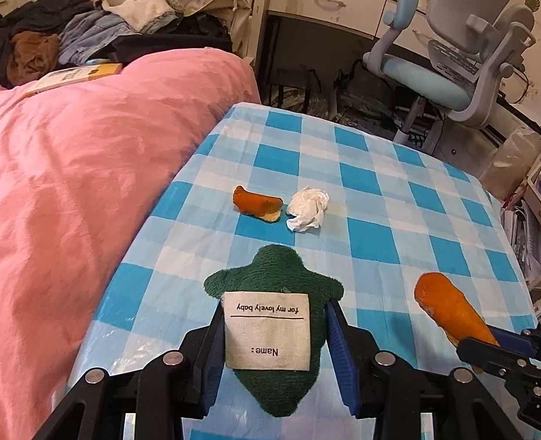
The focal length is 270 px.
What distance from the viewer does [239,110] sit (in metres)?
0.423

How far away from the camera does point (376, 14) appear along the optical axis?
0.735 meters

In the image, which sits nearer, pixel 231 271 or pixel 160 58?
pixel 231 271

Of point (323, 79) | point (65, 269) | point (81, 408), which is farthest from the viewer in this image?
point (323, 79)

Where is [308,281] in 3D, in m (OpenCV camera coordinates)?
(0.016, 0.026, 0.111)

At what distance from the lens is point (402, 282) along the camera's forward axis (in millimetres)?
237

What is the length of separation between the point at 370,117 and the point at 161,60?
1.100 metres

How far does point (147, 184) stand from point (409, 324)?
0.932 feet

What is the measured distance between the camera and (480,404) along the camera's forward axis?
0.044 metres

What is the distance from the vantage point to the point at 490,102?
513 millimetres

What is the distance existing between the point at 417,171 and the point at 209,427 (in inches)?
17.31

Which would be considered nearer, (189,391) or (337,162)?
(189,391)

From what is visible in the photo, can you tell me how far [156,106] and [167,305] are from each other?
0.275 meters

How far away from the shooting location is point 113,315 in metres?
0.166

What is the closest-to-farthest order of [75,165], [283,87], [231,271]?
[231,271], [75,165], [283,87]

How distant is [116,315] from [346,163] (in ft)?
1.079

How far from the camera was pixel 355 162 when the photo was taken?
0.373 metres

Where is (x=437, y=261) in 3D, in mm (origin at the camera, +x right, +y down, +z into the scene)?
(189, 45, 265)

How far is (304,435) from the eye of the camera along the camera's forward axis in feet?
0.431

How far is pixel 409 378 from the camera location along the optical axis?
0.061m

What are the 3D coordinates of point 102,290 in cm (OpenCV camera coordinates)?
(-13.3, 5.3, 18.0)

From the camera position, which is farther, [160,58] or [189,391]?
[160,58]
